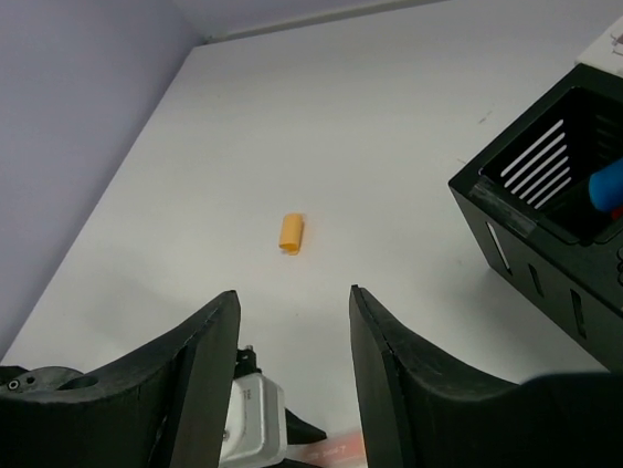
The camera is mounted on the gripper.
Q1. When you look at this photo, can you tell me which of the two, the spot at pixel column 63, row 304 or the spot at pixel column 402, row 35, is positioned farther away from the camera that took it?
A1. The spot at pixel column 63, row 304 is further away.

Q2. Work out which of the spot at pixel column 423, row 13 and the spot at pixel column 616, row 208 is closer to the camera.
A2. The nearer one is the spot at pixel column 616, row 208.

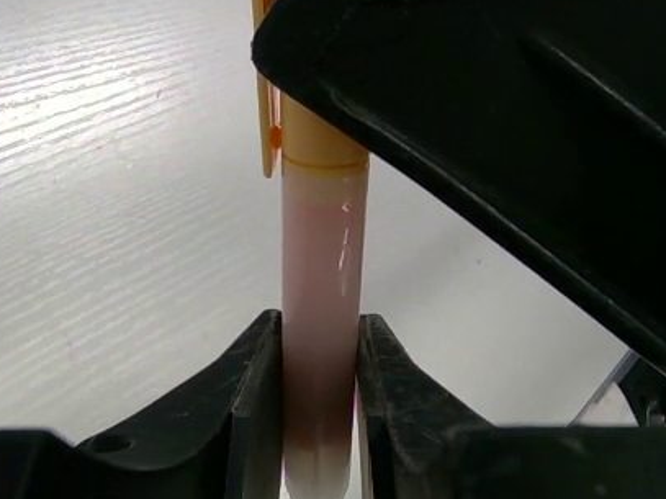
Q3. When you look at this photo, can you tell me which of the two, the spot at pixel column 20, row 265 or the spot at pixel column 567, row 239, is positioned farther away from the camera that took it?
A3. The spot at pixel column 20, row 265 is further away.

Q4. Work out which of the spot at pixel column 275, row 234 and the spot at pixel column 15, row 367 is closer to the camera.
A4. The nearer one is the spot at pixel column 15, row 367.

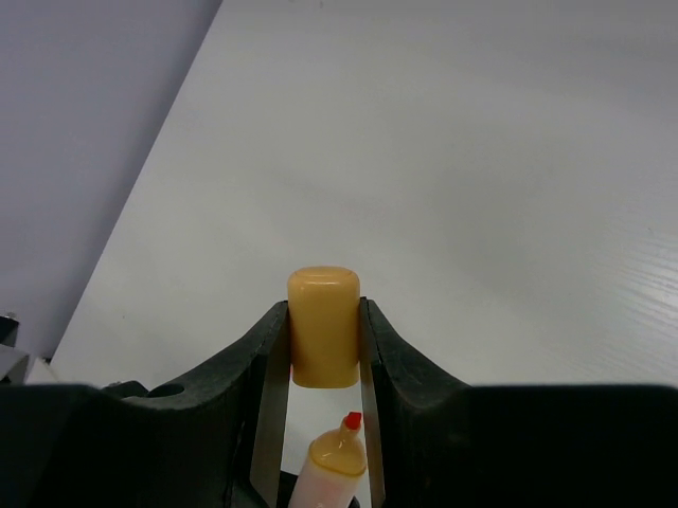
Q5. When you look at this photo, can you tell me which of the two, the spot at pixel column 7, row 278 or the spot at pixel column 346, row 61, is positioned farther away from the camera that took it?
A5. The spot at pixel column 7, row 278 is further away.

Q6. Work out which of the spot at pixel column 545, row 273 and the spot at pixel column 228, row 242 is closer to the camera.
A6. The nearer one is the spot at pixel column 545, row 273.

